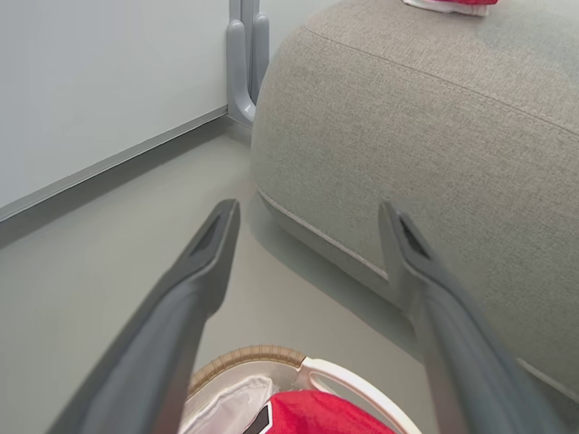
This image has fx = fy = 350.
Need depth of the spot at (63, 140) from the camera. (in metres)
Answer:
0.466 metres
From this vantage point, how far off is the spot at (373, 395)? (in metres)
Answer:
0.254 metres
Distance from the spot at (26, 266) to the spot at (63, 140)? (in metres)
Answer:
0.179 metres
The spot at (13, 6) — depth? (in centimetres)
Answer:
34.2 centimetres
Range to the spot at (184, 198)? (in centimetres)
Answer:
59.9 centimetres
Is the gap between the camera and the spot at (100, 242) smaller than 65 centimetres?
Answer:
yes
